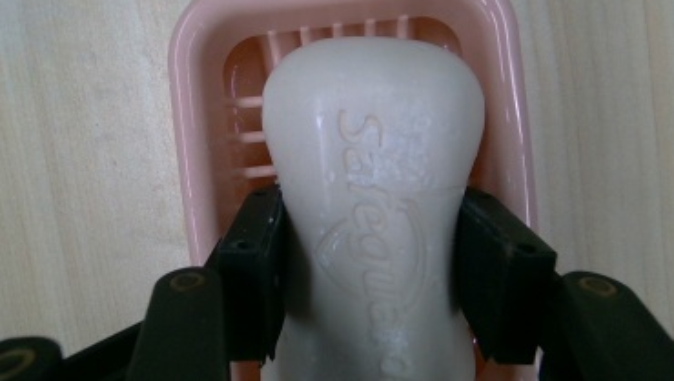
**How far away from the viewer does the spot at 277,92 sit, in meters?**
0.075

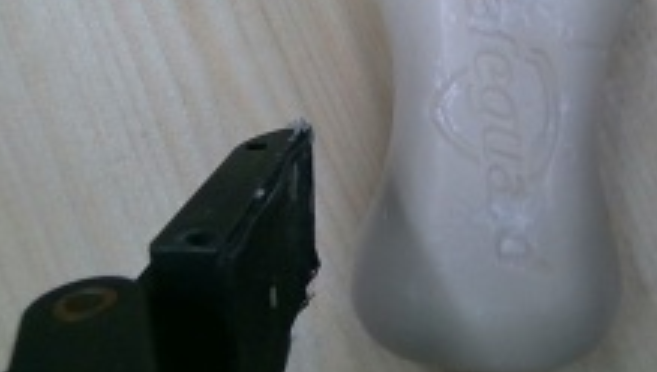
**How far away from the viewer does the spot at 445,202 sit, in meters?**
0.113

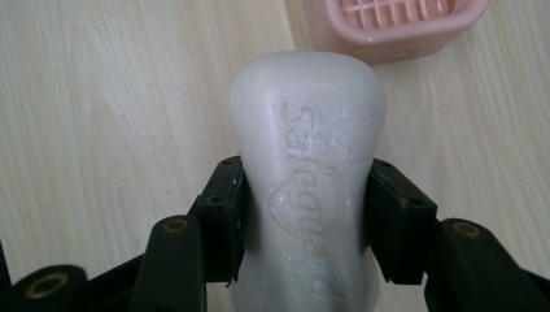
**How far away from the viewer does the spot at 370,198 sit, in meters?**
0.081

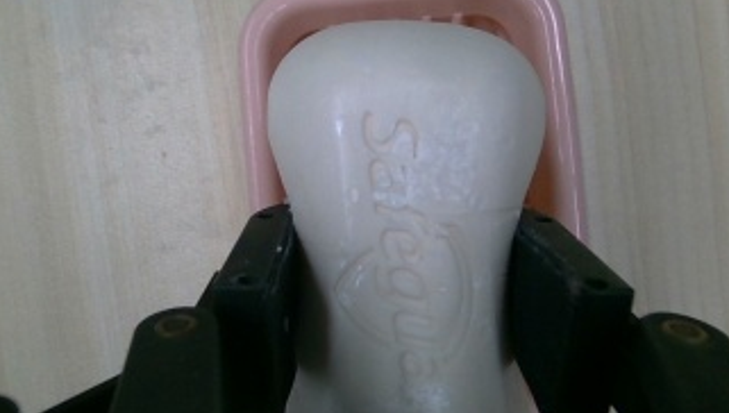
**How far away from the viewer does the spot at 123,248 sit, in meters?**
0.159

